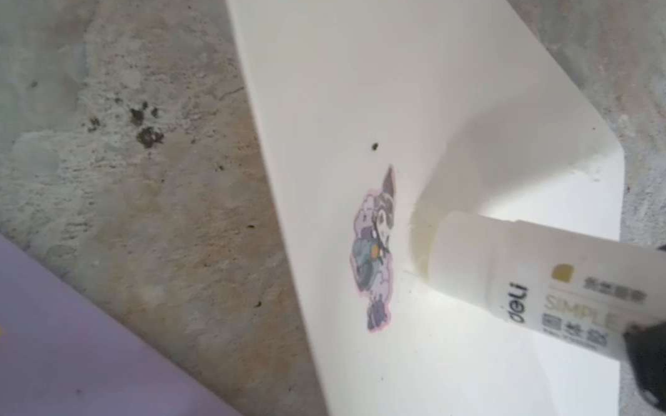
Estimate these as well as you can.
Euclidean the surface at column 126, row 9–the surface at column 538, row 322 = 132 mm
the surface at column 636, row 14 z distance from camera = 186 mm
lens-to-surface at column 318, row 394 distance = 124 mm
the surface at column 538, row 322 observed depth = 99 mm
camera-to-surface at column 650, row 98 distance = 185 mm
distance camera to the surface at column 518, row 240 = 104 mm
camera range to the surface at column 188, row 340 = 115 mm
